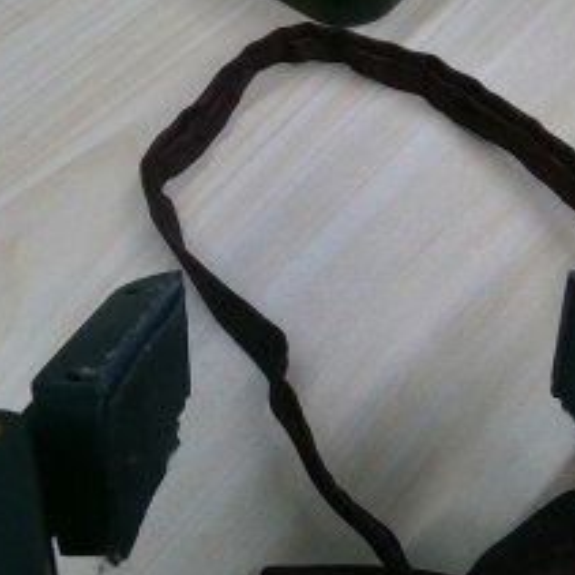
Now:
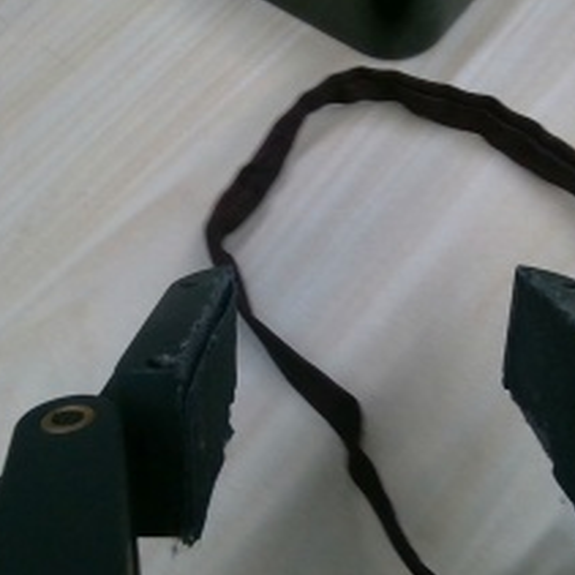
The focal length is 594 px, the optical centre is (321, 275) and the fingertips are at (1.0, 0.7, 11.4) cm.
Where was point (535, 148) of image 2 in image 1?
[475, 108]
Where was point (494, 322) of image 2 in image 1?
[429, 270]
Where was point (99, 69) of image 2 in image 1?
[52, 22]
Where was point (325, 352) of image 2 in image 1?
[257, 290]
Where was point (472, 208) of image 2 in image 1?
[412, 163]
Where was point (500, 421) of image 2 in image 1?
[429, 367]
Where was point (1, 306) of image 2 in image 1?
out of view
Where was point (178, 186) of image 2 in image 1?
[122, 133]
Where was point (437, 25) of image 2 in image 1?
out of view
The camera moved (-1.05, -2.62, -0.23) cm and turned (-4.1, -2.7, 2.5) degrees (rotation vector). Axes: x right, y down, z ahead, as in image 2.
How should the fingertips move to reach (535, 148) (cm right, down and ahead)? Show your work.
Same point in image 1: (475, 108)
Lens distortion: small
Without the rotation = (475, 108) rotated by (4.1, 2.7, -2.5) degrees = (501, 51)
Parallax in y = 51 - 148 = -97 px
Pixels from centre = 51 - 275 = -224 px
Depth = (focal length · move down - pixels from centre · move ahead) / parallax = (594 · (-2.62) - (-224) · (-0.23)) / (-97) = (-1556.28 - 51.52) / (-97) = -1607.8 / (-97) = 16.6 cm
Right of the camera = (x - centre x) · depth / focal length = (535 - 321) · 16.6 / 594 = 6.0 cm
Down from the camera = (y - centre y) · depth / focal length = (148 - 275) · 16.6 / 594 = -3.5 cm
From the fingertips = (right, down, depth) - fingertips = (6.0, -3.5, 16.6) - (1.0, 0.7, 11.4) = (5.0, -4.2, 5.2) cm
Would closing now pinch that exact spot? no
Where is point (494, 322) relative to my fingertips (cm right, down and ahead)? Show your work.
Same point in image 1: (429, 270)
Lens distortion: small
Without the rotation = (429, 270) rotated by (4.1, 2.7, -2.5) degrees = (457, 222)
Parallax in y = 222 - 322 = -100 px
Pixels from centre = 222 - 275 = -53 px
Depth = (focal length · move down - pixels from centre · move ahead) / parallax = (594 · (-2.62) - (-53) · (-0.23)) / (-100) = (-1556.28 - 12.19) / (-100) = -1568.47 / (-100) = 15.7 cm
Right of the camera = (x - centre x) · depth / focal length = (494 - 321) · 15.7 / 594 = 4.6 cm
Down from the camera = (y - centre y) · depth / focal length = (322 - 275) · 15.7 / 594 = 1.2 cm
From the fingertips = (right, down, depth) - fingertips = (4.6, 1.2, 15.7) - (1.0, 0.7, 11.4) = (3.6, 0.5, 4.3) cm
Would closing now pinch that exact spot? no
